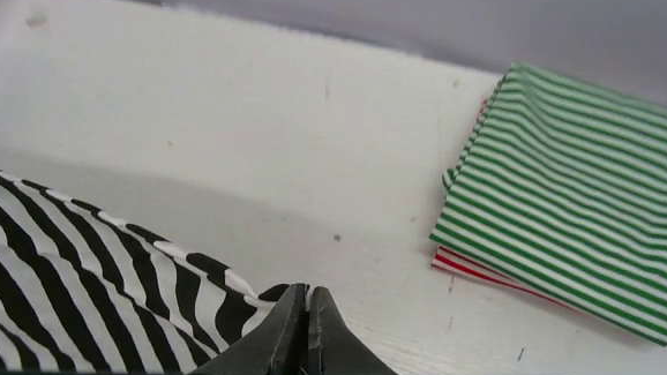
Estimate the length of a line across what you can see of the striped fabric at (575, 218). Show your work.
Physical span ≈ 18.3 cm
Edge pixels: (544, 296), (626, 96)
Apparent span = √((626 − 544)² + (296 − 96)²) = 216 px
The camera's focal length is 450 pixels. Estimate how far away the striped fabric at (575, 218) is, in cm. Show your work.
Distance from the camera = focal length × physical span / apparent span = 450 × 18.3 / 216 = 38.1 cm
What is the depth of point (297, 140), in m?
0.464
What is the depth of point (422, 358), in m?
0.388
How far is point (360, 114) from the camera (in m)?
0.466
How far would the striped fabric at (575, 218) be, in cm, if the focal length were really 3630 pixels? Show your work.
Distance from the camera = focal length × physical span / apparent span = 3630 × 18.3 / 216 = 307.5 cm
